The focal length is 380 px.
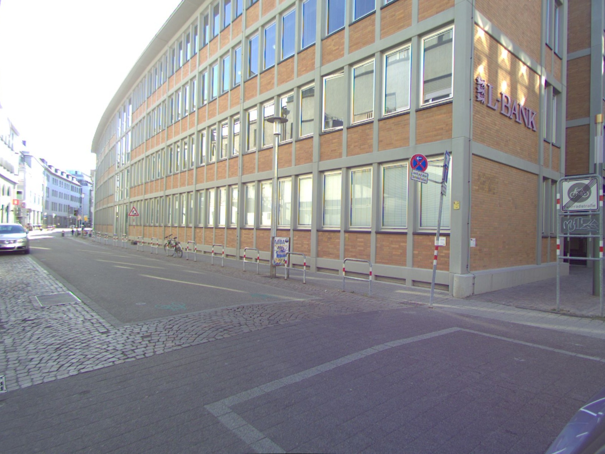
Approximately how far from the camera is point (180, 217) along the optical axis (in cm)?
2283

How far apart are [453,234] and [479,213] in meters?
1.03

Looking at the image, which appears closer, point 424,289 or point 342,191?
point 424,289

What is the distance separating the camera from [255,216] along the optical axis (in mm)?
16008

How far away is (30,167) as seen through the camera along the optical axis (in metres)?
75.5

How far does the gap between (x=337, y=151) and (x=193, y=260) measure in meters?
7.82

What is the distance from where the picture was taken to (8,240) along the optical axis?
1664 cm

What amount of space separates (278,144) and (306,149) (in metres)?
1.77

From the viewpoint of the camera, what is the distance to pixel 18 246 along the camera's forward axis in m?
17.0

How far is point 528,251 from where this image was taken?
474 inches

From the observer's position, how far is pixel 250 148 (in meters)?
16.7

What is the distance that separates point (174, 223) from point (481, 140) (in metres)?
19.2

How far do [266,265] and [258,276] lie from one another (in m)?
2.96

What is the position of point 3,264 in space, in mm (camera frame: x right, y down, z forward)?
(-10375, 1262, 12744)

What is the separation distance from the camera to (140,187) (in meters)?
29.8

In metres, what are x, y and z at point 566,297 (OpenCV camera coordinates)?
(6.10, 1.57, 8.90)

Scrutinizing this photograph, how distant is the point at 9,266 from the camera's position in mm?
12089

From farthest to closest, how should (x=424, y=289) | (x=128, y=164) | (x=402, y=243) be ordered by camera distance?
(x=128, y=164) → (x=402, y=243) → (x=424, y=289)

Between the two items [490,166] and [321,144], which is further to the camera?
[321,144]

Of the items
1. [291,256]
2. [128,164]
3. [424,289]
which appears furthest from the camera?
[128,164]

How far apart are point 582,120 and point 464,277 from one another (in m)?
14.6

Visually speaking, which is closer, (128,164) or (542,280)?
(542,280)

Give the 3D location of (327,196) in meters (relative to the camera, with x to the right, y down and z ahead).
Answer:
(0.85, -1.02, 12.88)
